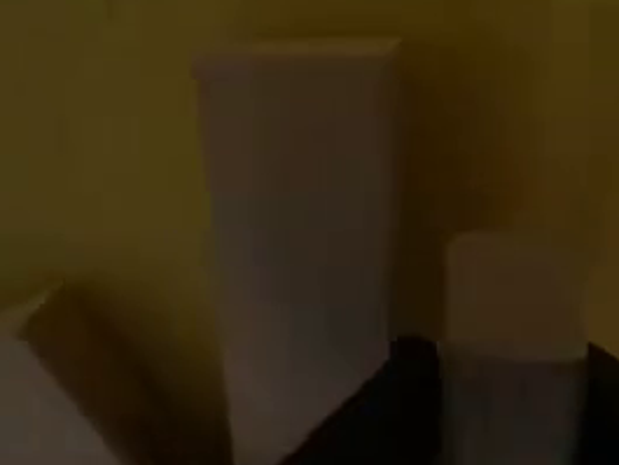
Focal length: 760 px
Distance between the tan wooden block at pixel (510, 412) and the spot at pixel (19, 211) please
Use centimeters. 8.1cm.
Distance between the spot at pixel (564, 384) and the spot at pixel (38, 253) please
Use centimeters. 8.5cm.
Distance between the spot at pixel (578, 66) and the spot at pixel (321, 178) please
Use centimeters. 4.1cm.
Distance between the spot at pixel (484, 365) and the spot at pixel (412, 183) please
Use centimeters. 4.0cm.
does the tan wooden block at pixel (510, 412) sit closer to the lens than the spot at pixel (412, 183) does Yes.
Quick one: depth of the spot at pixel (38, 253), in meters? 0.127m.
